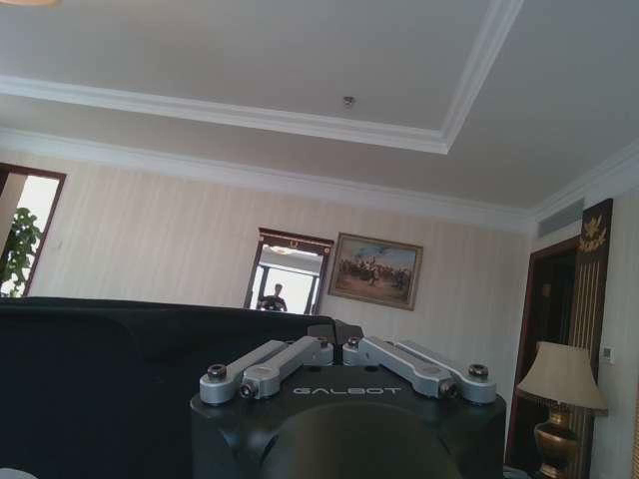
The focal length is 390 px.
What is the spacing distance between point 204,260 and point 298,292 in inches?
39.24

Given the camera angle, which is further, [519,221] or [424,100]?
[519,221]

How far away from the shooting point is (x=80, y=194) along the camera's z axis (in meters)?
4.160

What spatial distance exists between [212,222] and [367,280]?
1646 mm

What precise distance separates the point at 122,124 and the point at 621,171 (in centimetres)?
382.1

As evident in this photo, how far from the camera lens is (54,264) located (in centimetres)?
403.8

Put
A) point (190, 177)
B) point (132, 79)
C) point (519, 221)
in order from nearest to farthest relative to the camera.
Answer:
point (132, 79)
point (519, 221)
point (190, 177)

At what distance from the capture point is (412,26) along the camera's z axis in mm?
1821

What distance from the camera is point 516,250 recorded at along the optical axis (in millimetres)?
3514

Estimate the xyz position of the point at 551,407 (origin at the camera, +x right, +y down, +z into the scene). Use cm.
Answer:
(131.5, 91.8, 213.6)

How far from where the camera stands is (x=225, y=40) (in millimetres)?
2217

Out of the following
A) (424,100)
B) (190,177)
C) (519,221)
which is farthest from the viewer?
(190,177)

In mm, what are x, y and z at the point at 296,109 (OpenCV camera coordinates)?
(-130, -966, 2838)

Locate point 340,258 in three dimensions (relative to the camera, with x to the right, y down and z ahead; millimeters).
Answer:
(254, 160, 3683)

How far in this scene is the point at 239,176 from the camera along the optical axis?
13.040ft

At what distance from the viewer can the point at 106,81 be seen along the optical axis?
3017mm

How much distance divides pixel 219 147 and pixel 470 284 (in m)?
2.603

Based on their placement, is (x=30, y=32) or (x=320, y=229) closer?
(x=30, y=32)

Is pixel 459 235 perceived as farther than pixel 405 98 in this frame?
Yes

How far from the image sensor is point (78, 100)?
321.2 centimetres

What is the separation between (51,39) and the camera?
8.476 ft

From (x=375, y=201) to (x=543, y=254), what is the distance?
1494 mm

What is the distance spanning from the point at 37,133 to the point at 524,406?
5.518 metres
